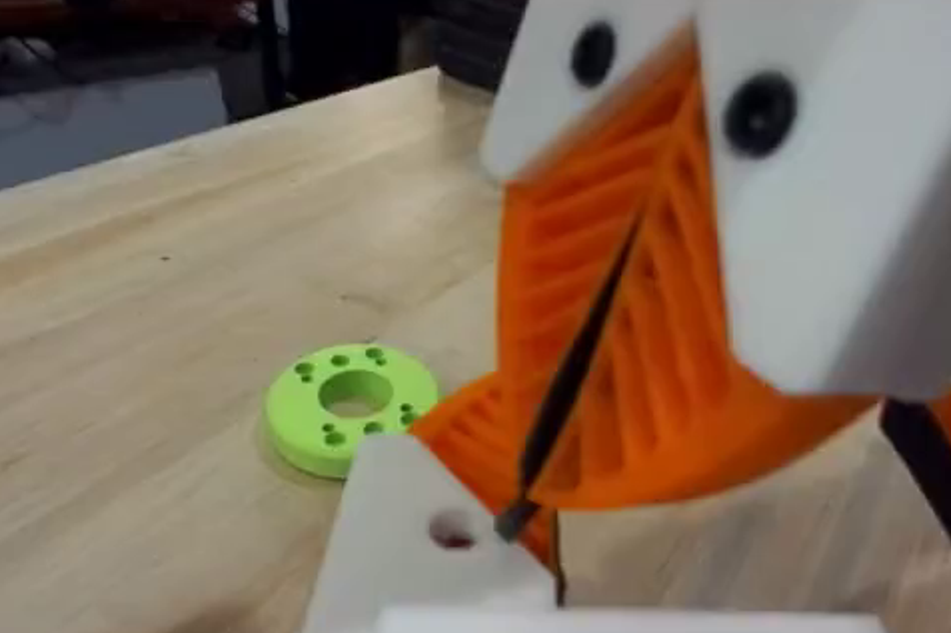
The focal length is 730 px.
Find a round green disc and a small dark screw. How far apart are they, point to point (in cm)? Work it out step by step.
Round green disc: pixel (354, 390), depth: about 40.4 cm
Small dark screw: pixel (760, 116), depth: about 10.5 cm
Offset across the image: about 15.0 cm
Depth offset = 40.4 - 10.5 = 29.9 cm
Straight-line distance = sqrt(offset across the image^2 + depth offset^2) = sqrt(15.0^2 + 29.9^2) = 33.5 cm
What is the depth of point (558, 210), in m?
0.153
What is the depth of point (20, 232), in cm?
49.4
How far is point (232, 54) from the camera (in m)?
2.875
